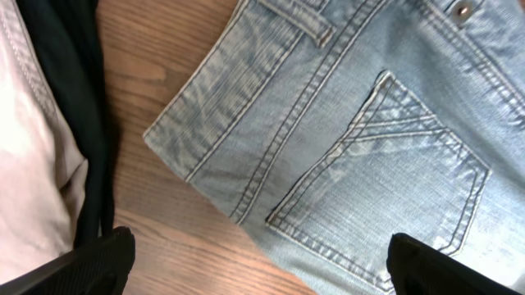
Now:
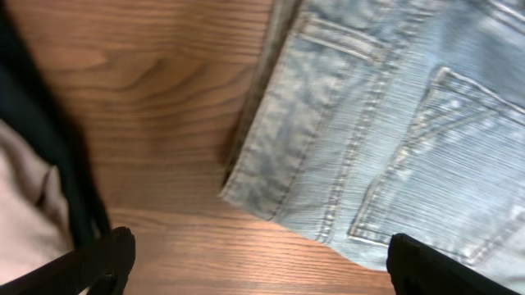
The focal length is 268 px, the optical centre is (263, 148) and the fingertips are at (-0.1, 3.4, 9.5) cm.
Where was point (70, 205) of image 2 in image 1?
[85, 200]
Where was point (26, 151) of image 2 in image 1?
[71, 140]
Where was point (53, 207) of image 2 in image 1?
[73, 197]
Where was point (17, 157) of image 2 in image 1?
[63, 144]
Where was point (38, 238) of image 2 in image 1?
[53, 223]
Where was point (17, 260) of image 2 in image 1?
[24, 239]
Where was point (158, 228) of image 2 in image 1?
[158, 240]
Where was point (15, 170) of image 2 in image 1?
[56, 155]
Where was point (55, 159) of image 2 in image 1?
[90, 153]
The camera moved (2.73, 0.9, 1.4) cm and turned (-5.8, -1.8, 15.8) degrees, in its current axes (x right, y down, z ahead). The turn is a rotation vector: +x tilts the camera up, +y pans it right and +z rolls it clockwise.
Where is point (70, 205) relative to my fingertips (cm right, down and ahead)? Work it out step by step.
Match in image 1: (85, 200)
Lens distortion: small
Without the rotation = (85, 200) rotated by (5.8, 1.8, -15.8) degrees = (117, 215)
Disparity in x = 117 - 70 = 47 px
Pixels from centre = 117 - 263 = -146 px
Depth = (focal length × move right - pixels from centre × move ahead) / disparity = (268 × 2.73 - (-146) × 1.4) / 47 = (731.64 - (-204.4)) / 47 = 936.04 / 47 = 19.9 cm
Right of the camera ≈ -14.6 cm
Down from the camera ≈ 4.3 cm
From the fingertips = (right, down, depth) - fingertips = (-14.6, 4.3, 19.9) - (-0.1, 3.4, 9.5) = (-14.5, 0.9, 10.4) cm
Between the fingers? no
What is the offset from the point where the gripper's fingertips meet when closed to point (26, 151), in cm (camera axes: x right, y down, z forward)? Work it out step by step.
Match in image 1: (71, 140)
Lens distortion: small
Without the rotation = (71, 140) rotated by (5.8, 1.8, -15.8) degrees = (85, 164)
Disparity in x = 85 - 26 = 59 px
Pixels from centre = 85 - 263 = -178 px
Depth = (focal length × move right - pixels from centre × move ahead) / disparity = (268 × 2.73 - (-178) × 1.4) / 59 = (731.64 - (-249.2)) / 59 = 980.84 / 59 = 16.6 cm
Right of the camera ≈ -14.9 cm
Down from the camera ≈ 0.2 cm
From the fingertips = (right, down, depth) - fingertips = (-14.9, 0.2, 16.6) - (-0.1, 3.4, 9.5) = (-14.8, -3.2, 7.1) cm
Between the fingers? no
